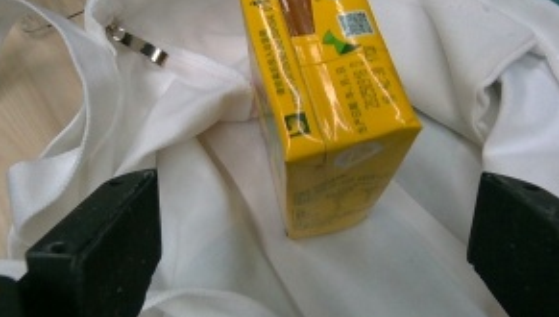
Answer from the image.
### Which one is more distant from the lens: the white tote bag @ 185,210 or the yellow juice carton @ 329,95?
white tote bag

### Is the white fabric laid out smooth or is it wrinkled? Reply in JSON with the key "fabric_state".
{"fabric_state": "wrinkled"}

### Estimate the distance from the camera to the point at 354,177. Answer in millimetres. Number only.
142

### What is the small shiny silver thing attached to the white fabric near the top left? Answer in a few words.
A metal zipper pull

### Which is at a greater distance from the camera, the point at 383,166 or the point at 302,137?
point at 383,166

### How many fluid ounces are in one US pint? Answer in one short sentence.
One US pint is 16 US fluid ounces.

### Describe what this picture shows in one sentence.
A yellow drink carton with printed text sits on crumpled white fabric between the two black fingers of a gripper.

